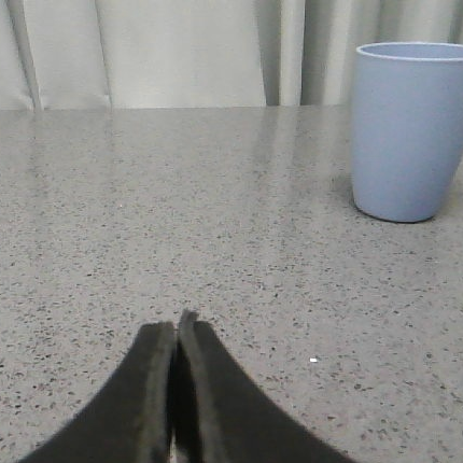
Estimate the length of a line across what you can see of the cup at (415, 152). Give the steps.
Real size ≈ 12.0 cm
Endpoints: (409, 221), (425, 43)
Size in the image = √((425 - 409)² + (221 - 43)²) = 179 px
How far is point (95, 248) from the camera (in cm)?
32.6
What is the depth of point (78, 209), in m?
0.382
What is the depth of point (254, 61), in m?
0.646
